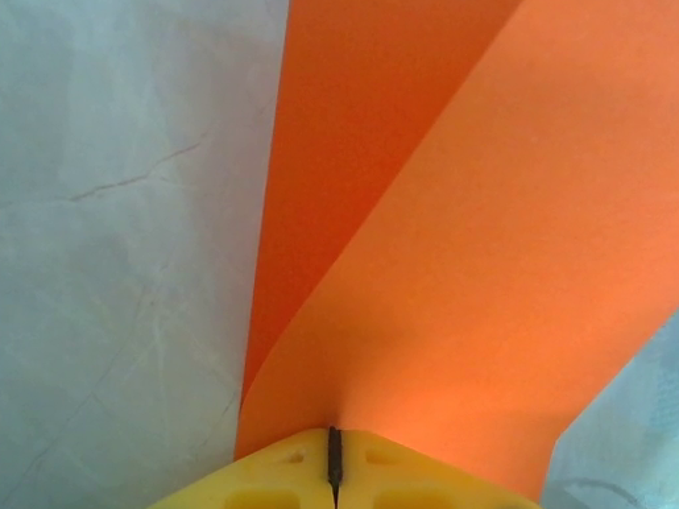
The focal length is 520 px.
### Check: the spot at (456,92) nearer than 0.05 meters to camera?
no

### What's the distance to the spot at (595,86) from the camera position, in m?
0.104 meters

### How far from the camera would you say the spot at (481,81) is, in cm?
8.9 centimeters

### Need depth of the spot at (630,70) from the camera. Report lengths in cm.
10.7 centimeters

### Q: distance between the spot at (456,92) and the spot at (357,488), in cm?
6.3 centimeters

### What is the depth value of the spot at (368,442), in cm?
8.3 centimeters

